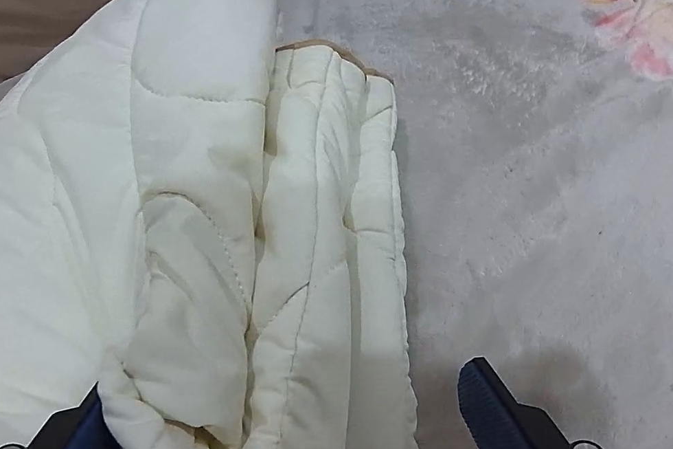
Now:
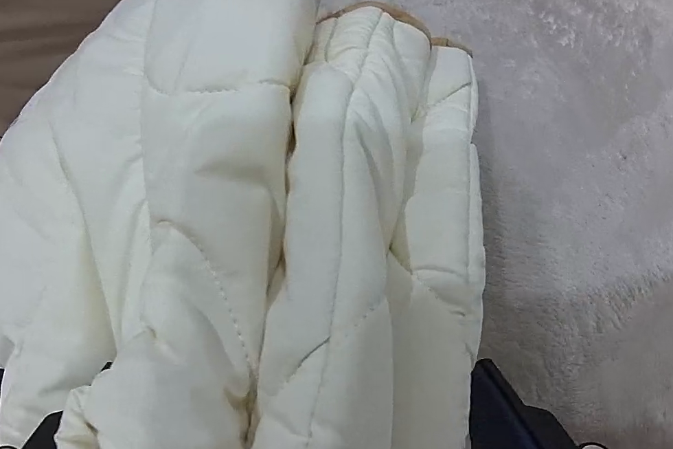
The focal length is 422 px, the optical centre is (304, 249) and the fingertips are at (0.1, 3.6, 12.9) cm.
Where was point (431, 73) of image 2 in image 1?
[365, 100]
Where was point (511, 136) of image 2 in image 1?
[427, 152]
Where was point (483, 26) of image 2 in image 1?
[415, 72]
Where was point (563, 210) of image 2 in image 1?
[461, 201]
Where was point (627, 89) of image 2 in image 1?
[520, 126]
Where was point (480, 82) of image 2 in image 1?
[400, 108]
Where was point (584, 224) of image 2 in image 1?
[476, 210]
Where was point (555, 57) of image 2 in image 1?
[468, 100]
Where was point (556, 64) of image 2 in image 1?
[468, 106]
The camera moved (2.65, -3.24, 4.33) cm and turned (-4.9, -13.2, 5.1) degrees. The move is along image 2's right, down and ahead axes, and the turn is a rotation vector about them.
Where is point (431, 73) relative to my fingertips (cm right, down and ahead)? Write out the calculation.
Match in image 1: (365, 100)
Lens distortion: too large to triangulate
Estimated depth ≈ 12.4 cm
Right of the camera ≈ 4.1 cm
Down from the camera ≈ -5.7 cm
Offset = (right, down, depth) - fingertips = (4.1, -5.7, 12.4) - (0.1, 3.6, 12.9) = (4.0, -9.3, -0.5) cm
Between the fingers? no
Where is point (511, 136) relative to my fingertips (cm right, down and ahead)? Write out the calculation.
Match in image 1: (427, 152)
Lens distortion: too large to triangulate
Estimated depth ≈ 14.3 cm
Right of the camera ≈ 7.9 cm
Down from the camera ≈ -4.3 cm
Offset = (right, down, depth) - fingertips = (7.9, -4.3, 14.3) - (0.1, 3.6, 12.9) = (7.8, -7.9, 1.4) cm
Between the fingers? no
